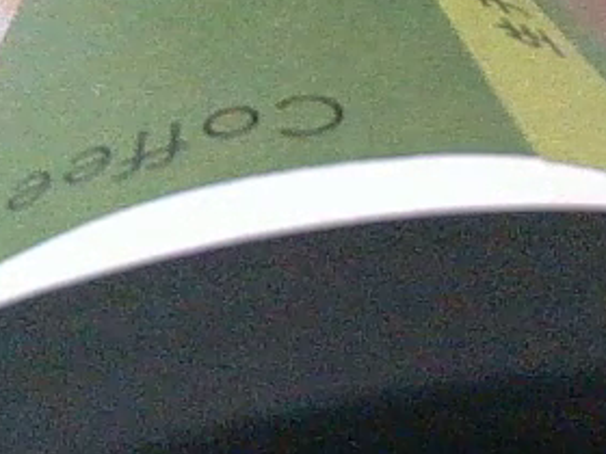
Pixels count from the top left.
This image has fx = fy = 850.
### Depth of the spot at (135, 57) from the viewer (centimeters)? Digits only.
6.9

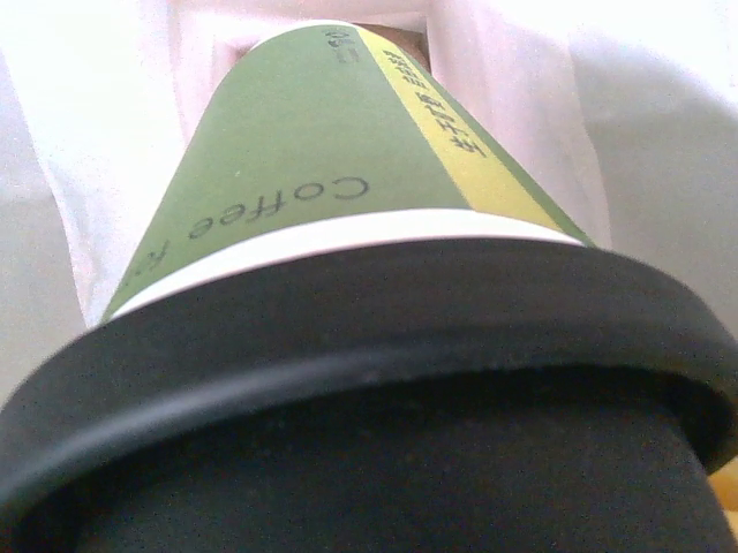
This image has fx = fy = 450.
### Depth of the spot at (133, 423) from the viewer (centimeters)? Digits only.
4.1

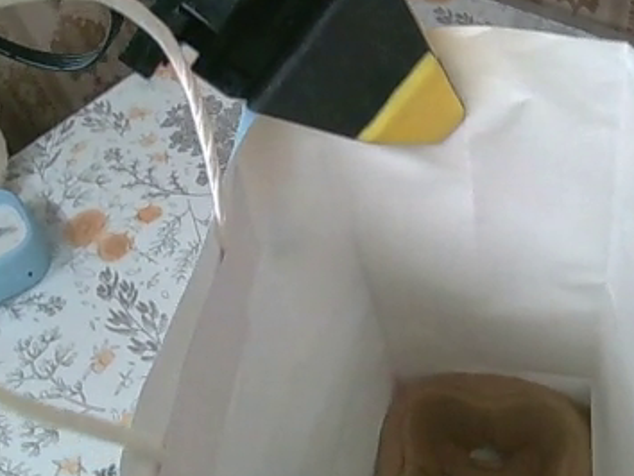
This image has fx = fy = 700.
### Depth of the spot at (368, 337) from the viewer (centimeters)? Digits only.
35.0

